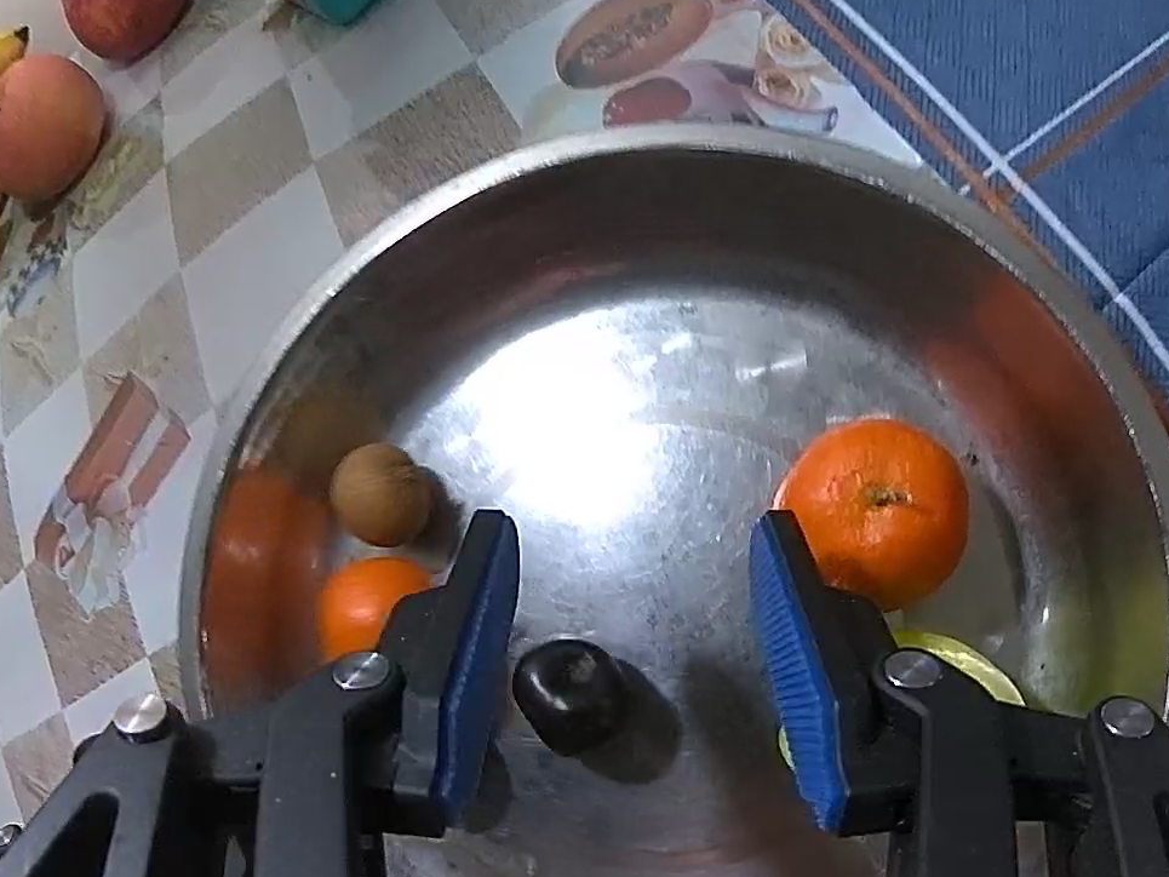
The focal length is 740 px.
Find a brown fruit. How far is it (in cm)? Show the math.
Location: (378, 489)
Edges: (341, 459), (419, 532)
Size in pixels = √((419 − 341)² + (532 − 459)²) = 107 px
True size ≈ 2.6 cm
Depth = focal length × true size / size in pixels = 740 × 2.6 / 107 = 18.0 cm
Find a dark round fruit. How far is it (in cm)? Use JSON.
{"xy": [567, 686], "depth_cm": 14.2}
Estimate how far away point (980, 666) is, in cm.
12.2
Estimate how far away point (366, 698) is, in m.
0.072
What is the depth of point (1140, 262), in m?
0.162
